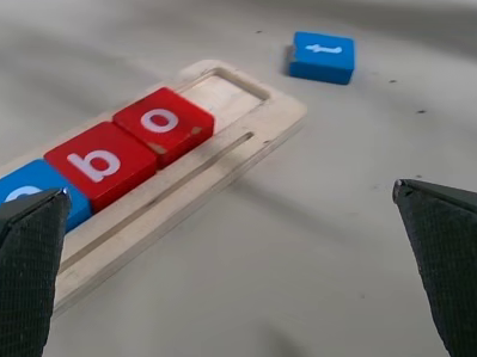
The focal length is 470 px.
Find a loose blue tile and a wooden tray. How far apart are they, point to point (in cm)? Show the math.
Loose blue tile: pixel (323, 55), depth ≈ 23.6 cm
Wooden tray: pixel (222, 143), depth ≈ 19.5 cm
Offset across the image ≈ 7.1 cm
Depth offset = 23.6 - 19.5 = 4.1 cm
Distance = √(offset across the image² + depth offset²) = √(7.1² + 4.1²) = 8.2 cm
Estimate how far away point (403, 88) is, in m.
0.23
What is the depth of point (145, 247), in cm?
15.7
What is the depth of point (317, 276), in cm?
15.0
